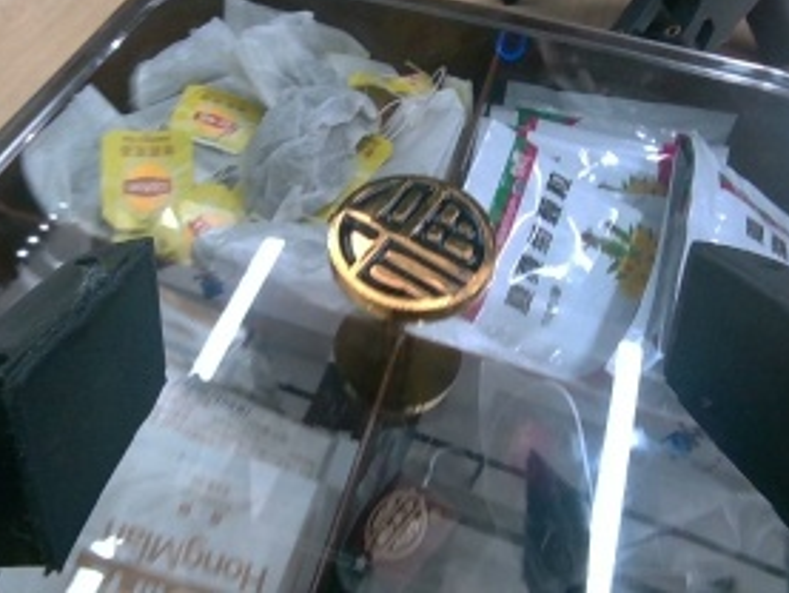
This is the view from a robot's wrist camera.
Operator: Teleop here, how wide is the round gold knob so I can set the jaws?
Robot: ~32 mm
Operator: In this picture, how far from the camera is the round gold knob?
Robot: ~120 mm
